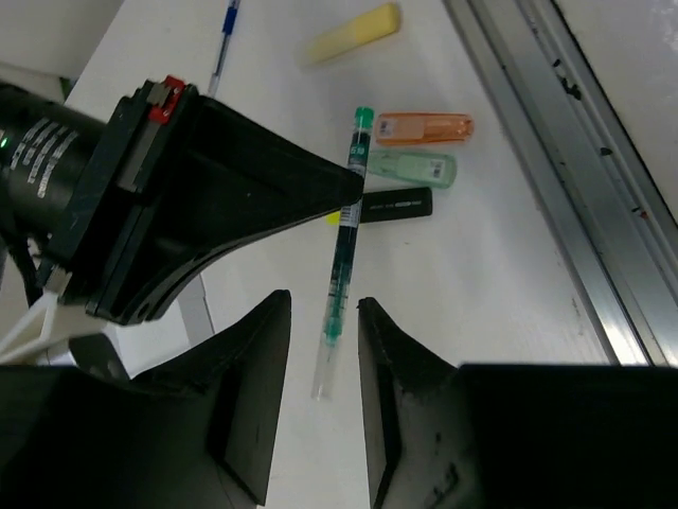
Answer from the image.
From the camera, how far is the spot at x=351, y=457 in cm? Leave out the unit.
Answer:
41.3
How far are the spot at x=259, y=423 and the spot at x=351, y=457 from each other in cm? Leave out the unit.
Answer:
34.9
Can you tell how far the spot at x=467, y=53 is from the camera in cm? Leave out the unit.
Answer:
32.7
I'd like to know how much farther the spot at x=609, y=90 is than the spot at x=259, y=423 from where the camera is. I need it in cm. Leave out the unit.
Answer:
16.1
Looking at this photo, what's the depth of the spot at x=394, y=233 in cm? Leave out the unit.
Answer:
37.3
